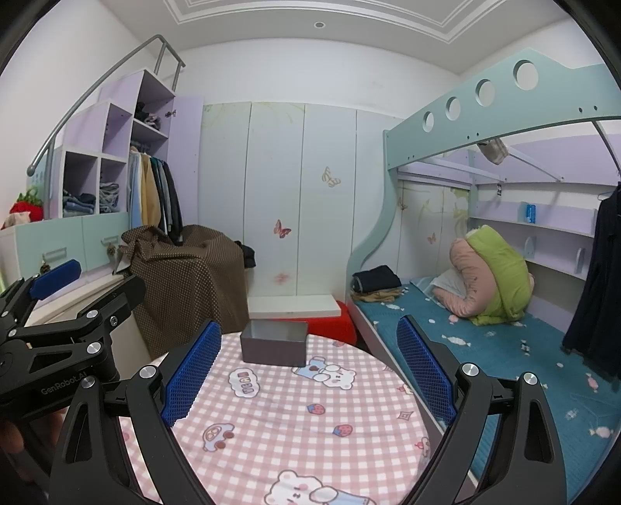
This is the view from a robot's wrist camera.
point (302,368) distance from viewpoint	49 cm.
closest between point (231,411) and point (289,161)	Point (231,411).
point (230,67) distance to camera	144 cm.
point (425,160) → point (122,217) length	180 cm.
